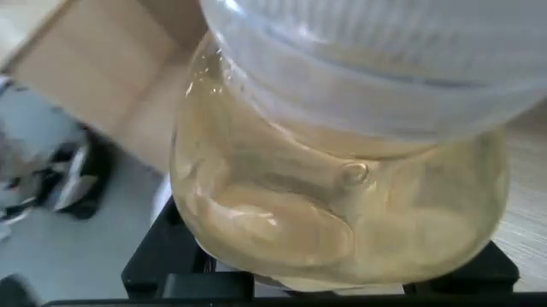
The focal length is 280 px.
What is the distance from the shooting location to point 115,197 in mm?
1514

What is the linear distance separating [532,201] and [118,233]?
1556mm

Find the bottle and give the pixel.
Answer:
(343,188)

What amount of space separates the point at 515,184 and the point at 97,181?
6.185ft

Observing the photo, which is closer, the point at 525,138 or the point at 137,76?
the point at 525,138

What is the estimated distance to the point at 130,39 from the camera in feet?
2.46

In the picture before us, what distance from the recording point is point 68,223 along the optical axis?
1.59 m

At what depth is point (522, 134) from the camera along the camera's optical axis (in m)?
0.33

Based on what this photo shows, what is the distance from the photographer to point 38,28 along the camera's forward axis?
0.60m

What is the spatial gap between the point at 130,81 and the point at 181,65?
189 mm

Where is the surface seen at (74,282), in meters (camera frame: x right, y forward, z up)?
(-0.972, 1.347, -0.645)

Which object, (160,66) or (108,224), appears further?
(108,224)

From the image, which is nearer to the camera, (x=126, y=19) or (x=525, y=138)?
(x=525, y=138)

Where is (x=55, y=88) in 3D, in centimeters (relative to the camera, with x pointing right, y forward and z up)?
(-52.3, 66.0, 15.2)

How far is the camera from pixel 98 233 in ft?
4.75

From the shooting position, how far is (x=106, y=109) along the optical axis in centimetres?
75.9

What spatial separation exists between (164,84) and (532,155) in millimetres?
694

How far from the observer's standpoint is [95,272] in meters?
1.34
